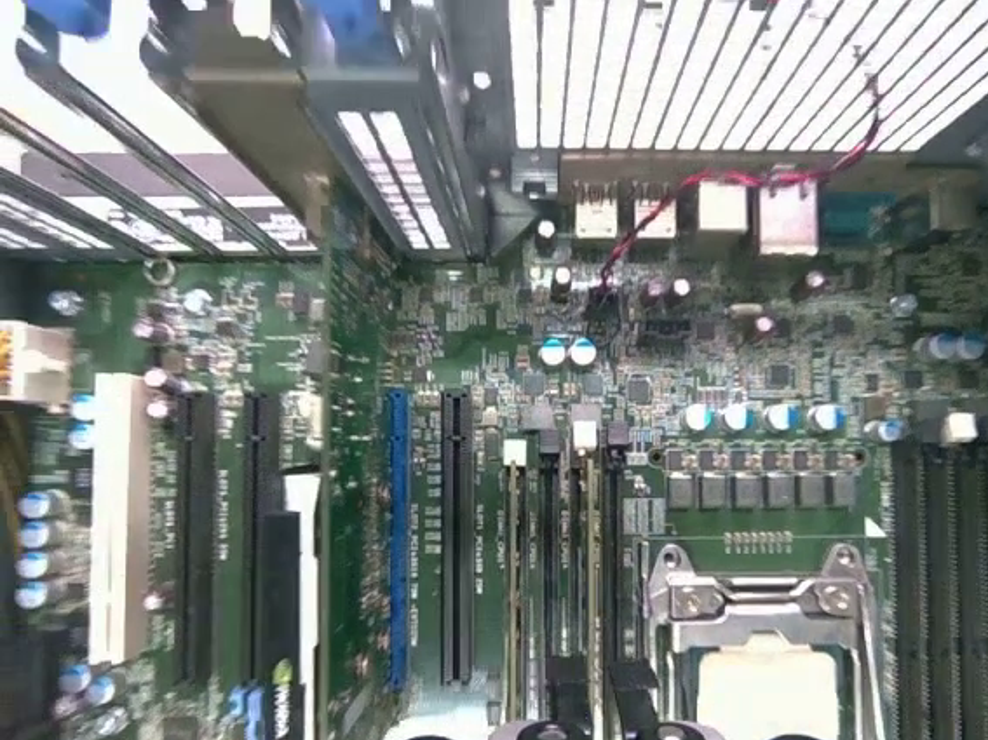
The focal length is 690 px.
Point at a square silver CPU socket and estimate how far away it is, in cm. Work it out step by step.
Location: (767, 667)
Edge pixels: (652, 653), (880, 653)
Size in the image = 880 - 652 = 228 px
Real size: about 7.3 cm
Distance from the camera = focal length * real size / size in the image = 690 * 7.3 / 228 = 22.1 cm
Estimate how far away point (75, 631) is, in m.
0.21
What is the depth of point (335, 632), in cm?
15.3
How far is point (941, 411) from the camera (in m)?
0.21
